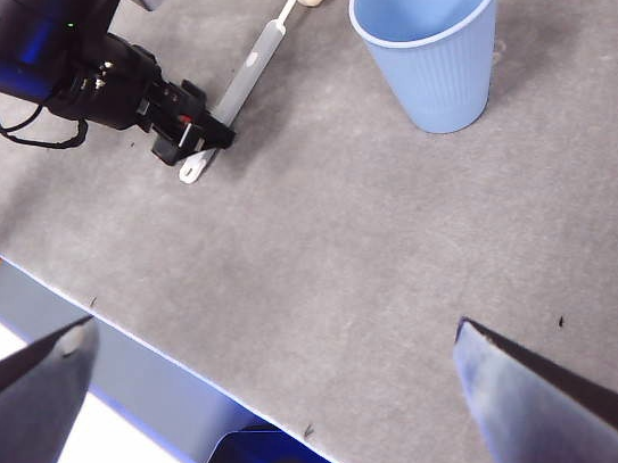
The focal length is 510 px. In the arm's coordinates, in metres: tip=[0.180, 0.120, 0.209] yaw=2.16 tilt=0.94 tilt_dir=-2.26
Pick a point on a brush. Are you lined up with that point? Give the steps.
Brush: at (254, 61)
Where the gripper would land if lowered straight down: (401, 436)
Gap right in the image ≈ -0.094 m
Gap up in the image ≈ 0.315 m
Image right, in the arm's axes = (cos(yaw), sin(yaw)) = (cos(2.16), sin(2.16)) = (-0.556, 0.831)
Image up, in the arm's axes = (-sin(yaw), cos(yaw)) = (-0.831, -0.556)
Move = gap right × image right + gap up × image up = -0.094 × (-0.556, 0.831) + 0.315 × (-0.831, -0.556) = (-0.210, -0.253) m
Target = tip + move = (0.180, 0.120) + (-0.210, -0.253) = (-0.030, -0.133) m
Distance to move = √((-0.210)² + (-0.253)²) = 0.329 m
Lined up (within 0.02 m)? 0.329 ≥ 0.02, so no
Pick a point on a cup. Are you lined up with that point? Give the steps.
Cup: at (429, 39)
Where the gripper would land if lowered straight down: (401, 436)
Gap right in the image ≈ 0.052 m
Gap up in the image ≈ 0.180 m
Image right, in the arm's axes = (cos(yaw), sin(yaw)) = (cos(2.16), sin(2.16)) = (-0.556, 0.831)
Image up, in the arm's axes = (-sin(yaw), cos(yaw)) = (-0.831, -0.556)
Move = gap right × image right + gap up × image up = 0.052 × (-0.556, 0.831) + 0.180 × (-0.831, -0.556) = (-0.178, -0.057) m
Target = tip + move = (0.180, 0.120) + (-0.178, -0.057) = (0.002, 0.063) m
Distance to move = √((-0.178)² + (-0.057)²) = 0.187 m
Lined up (within 0.02 m)? 0.187 ≥ 0.02, so no
